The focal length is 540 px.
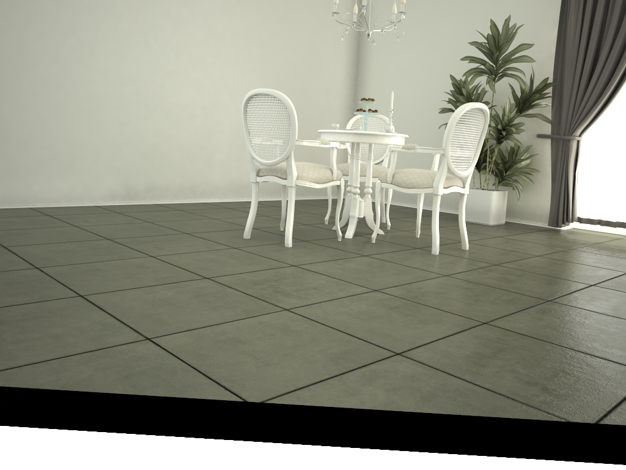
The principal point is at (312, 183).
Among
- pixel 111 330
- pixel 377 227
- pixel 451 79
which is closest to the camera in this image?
pixel 111 330

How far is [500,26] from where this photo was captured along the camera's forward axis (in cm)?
606

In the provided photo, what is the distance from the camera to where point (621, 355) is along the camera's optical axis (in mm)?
1954

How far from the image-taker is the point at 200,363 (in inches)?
65.3

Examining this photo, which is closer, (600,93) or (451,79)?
(600,93)

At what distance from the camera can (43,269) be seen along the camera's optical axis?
8.80 feet

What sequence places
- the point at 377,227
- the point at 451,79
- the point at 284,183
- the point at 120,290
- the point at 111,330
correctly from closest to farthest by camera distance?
1. the point at 111,330
2. the point at 120,290
3. the point at 284,183
4. the point at 377,227
5. the point at 451,79

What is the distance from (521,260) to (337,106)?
13.8 ft

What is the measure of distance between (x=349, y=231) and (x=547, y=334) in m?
2.21

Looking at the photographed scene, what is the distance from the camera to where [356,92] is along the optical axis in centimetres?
764

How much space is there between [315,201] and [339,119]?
1258mm

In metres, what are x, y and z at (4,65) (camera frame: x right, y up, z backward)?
(-2.64, 1.01, -4.63)

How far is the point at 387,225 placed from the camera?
4.77 m

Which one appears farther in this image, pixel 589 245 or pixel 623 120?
pixel 623 120

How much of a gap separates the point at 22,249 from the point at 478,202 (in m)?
4.23

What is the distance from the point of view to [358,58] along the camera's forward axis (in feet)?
25.0

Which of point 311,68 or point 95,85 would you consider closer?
point 95,85

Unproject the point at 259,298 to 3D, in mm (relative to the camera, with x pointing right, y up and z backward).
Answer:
(-238, -510, -2406)

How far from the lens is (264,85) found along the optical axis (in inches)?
258

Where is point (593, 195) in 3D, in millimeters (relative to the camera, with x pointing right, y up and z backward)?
(2757, -114, -5297)

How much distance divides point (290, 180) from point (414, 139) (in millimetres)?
3596

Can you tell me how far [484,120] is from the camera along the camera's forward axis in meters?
3.87

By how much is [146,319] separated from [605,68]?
4751mm
